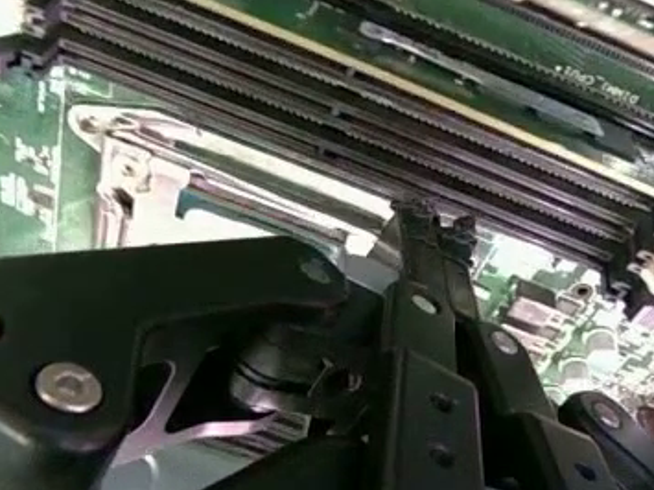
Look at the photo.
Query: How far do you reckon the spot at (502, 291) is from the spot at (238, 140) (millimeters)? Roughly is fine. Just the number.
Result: 75
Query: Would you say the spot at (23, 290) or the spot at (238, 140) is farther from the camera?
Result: spot at (238, 140)
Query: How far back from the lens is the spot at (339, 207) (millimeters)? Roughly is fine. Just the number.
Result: 177
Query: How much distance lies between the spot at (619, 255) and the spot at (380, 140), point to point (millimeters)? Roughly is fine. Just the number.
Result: 60
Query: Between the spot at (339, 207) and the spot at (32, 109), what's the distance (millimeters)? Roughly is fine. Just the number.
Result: 76
